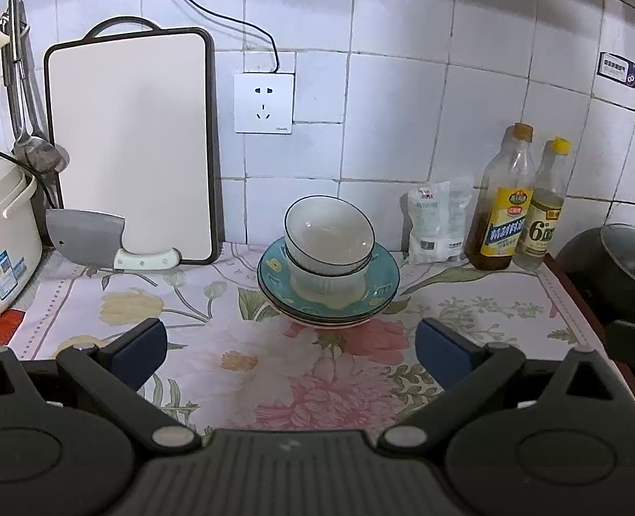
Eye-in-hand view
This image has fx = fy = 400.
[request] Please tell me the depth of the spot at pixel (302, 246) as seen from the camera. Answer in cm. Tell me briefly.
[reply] Along the camera's viewing axis, the spot at pixel (302, 246) is 49.4 cm out.
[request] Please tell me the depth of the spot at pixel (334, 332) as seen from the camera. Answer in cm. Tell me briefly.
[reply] Along the camera's viewing axis, the spot at pixel (334, 332) is 53.7 cm out.
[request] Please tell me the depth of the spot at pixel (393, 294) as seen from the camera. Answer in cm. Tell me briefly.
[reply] Along the camera's viewing axis, the spot at pixel (393, 294) is 52.9 cm out.
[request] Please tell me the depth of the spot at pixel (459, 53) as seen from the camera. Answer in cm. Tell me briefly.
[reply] Along the camera's viewing axis, the spot at pixel (459, 53) is 51.3 cm out.
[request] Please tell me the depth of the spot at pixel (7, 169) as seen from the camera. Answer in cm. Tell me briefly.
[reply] Along the camera's viewing axis, the spot at pixel (7, 169) is 44.8 cm out.
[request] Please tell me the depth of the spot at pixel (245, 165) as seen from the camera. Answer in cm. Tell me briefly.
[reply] Along the camera's viewing axis, the spot at pixel (245, 165) is 60.5 cm out.
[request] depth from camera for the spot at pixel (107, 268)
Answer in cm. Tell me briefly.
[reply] From the lens, the spot at pixel (107, 268) is about 59.0 cm away.
